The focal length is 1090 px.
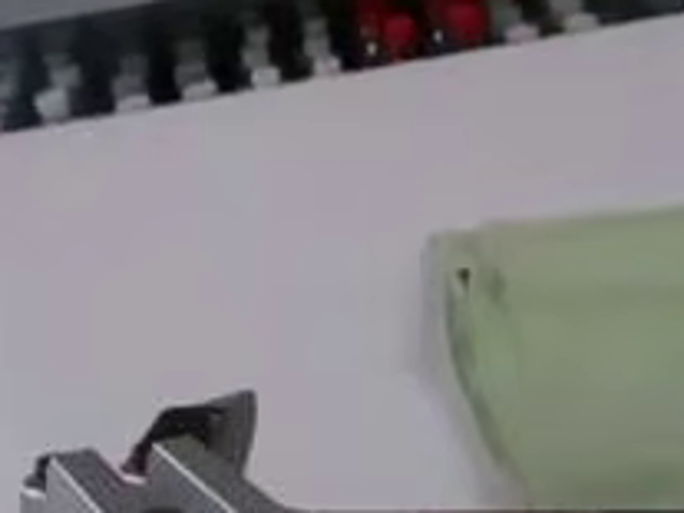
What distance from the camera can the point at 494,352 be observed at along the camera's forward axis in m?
0.408

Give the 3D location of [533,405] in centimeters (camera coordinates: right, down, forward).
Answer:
(6.7, 5.1, 38.1)

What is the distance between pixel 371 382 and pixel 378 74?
0.870 feet

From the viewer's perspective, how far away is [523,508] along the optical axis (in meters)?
0.352

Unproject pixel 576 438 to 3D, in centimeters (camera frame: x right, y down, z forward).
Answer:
(7.9, 6.0, 36.6)

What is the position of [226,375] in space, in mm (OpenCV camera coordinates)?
(-43, 44, 425)

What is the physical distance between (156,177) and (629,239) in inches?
9.66

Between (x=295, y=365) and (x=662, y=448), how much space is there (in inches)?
5.58

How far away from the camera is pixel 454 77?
607 millimetres

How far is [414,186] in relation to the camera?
51.7 centimetres

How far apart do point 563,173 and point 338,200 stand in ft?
0.352

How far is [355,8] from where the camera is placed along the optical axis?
123.3cm

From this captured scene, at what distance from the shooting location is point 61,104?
1166mm

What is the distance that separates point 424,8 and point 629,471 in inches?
36.67

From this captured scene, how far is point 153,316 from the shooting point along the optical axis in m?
0.463

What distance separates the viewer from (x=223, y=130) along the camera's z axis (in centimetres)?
59.7

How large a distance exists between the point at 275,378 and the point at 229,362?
22 millimetres

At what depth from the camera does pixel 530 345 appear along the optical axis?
0.408 m
